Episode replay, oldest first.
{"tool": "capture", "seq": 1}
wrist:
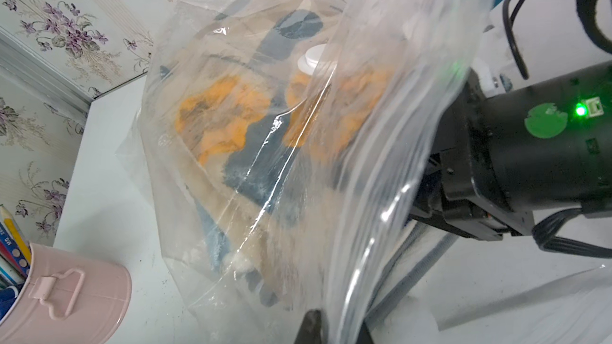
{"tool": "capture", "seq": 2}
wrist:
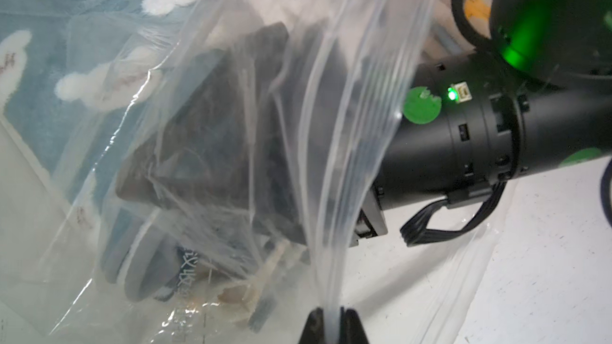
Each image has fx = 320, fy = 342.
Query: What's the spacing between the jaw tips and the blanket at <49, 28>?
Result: ~0.266 m.
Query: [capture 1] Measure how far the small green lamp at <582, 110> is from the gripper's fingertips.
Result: ~0.123 m.
